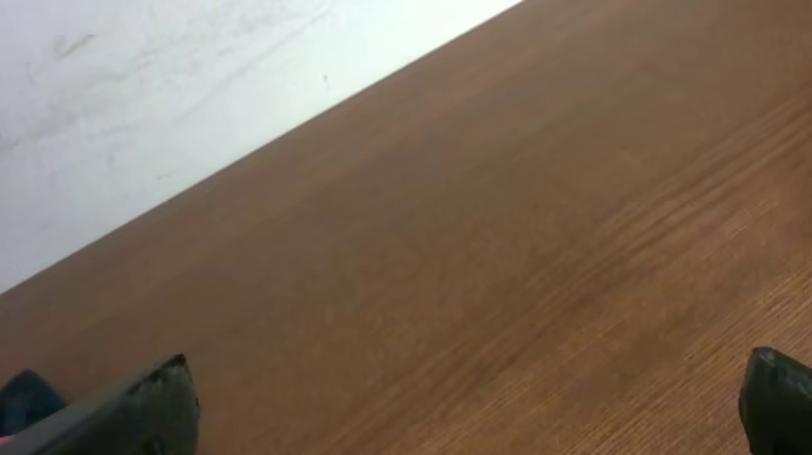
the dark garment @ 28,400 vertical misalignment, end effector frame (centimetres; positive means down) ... 19.6
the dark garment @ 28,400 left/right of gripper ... left
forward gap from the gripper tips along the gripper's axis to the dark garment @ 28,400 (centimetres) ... 17.4
